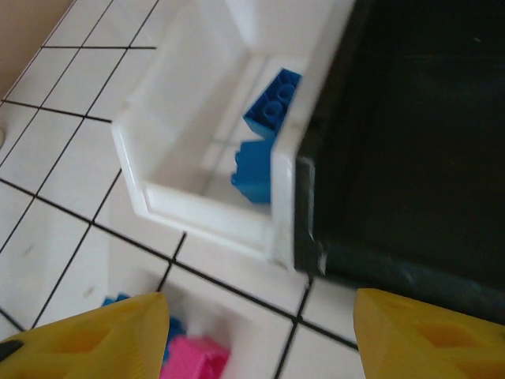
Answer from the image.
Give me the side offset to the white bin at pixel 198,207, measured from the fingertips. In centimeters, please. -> I'd say 3cm to the left.
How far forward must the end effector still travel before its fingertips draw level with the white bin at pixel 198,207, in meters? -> The white bin at pixel 198,207: 0.09m.
